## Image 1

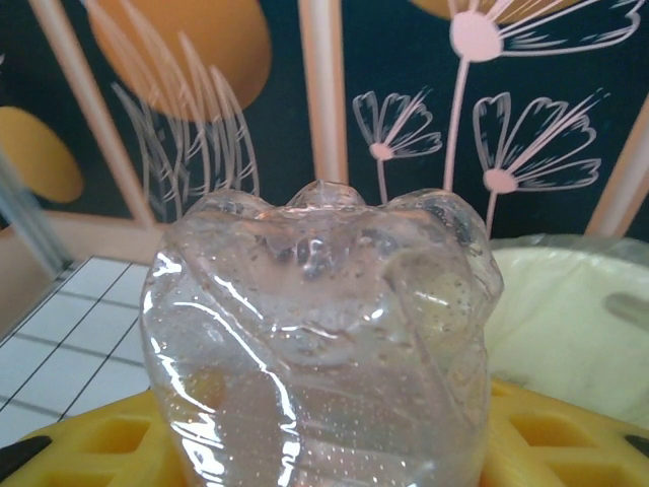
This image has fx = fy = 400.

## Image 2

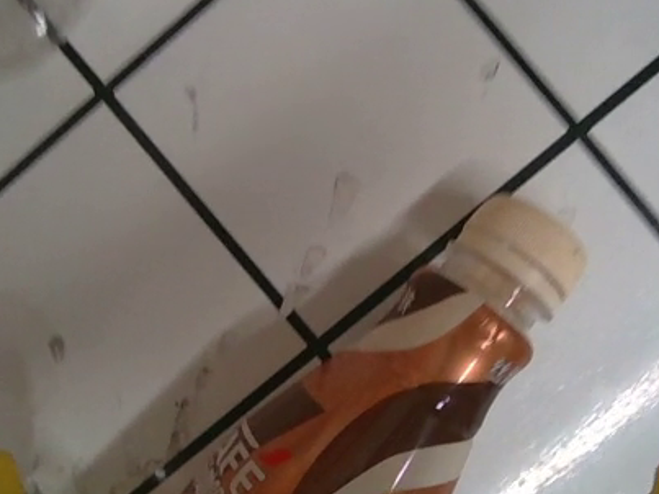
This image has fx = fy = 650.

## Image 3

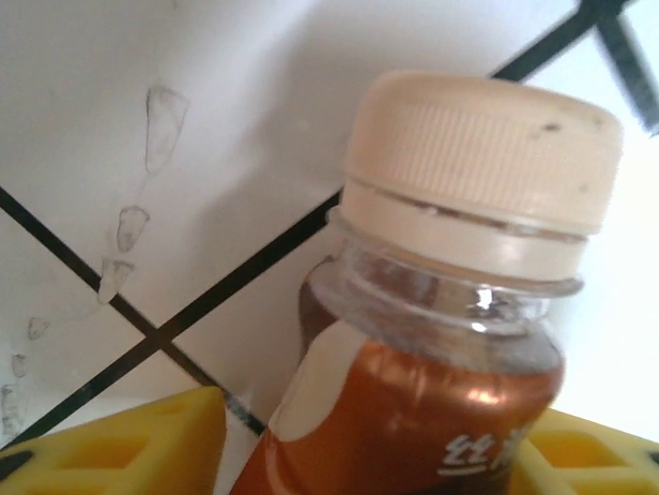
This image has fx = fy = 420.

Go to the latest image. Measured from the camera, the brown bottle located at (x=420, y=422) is 5.3cm away.
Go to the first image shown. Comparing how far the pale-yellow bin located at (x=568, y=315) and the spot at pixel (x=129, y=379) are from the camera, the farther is the spot at pixel (x=129, y=379).
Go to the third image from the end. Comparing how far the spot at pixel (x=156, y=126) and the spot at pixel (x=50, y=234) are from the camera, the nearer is the spot at pixel (x=156, y=126).
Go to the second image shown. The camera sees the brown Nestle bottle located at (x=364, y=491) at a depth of 14.6cm.
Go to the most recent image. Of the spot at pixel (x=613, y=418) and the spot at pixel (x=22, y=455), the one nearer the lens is the spot at pixel (x=22, y=455).
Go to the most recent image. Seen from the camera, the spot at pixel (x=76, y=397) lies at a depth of 10.2cm.
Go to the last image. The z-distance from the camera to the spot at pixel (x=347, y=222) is 6.3cm.
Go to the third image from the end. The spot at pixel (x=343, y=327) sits 6.5cm from the camera.
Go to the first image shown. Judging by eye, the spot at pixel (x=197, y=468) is 6.0cm from the camera.
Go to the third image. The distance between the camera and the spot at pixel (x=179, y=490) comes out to 7.1cm.
